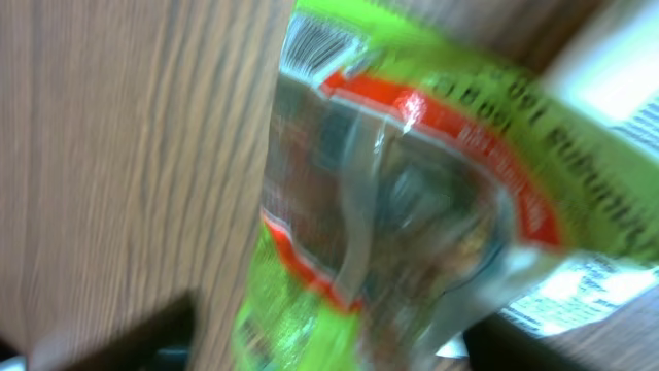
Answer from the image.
**Question:** Can you tell me the distance from the gripper's fingers to the packet near (443,180)? Report lengths in mm.
**Answer:** Approx. 61 mm.

